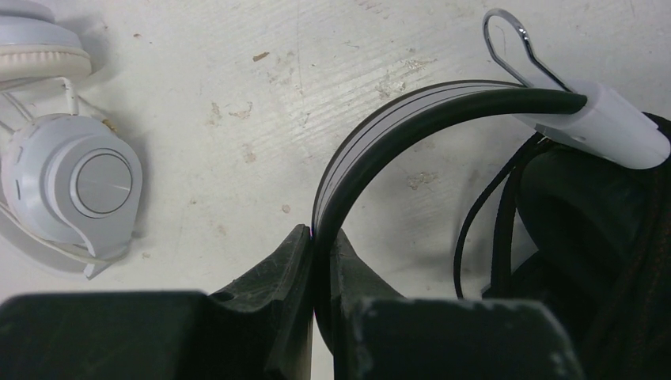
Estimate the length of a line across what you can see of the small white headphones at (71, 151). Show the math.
Physical size ~ 18.2 cm
Edge pixels: (71, 32), (71, 274)
Size in pixels = 274 - 32 = 242 px
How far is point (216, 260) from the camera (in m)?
0.282
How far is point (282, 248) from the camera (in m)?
0.113
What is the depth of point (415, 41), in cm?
21.8
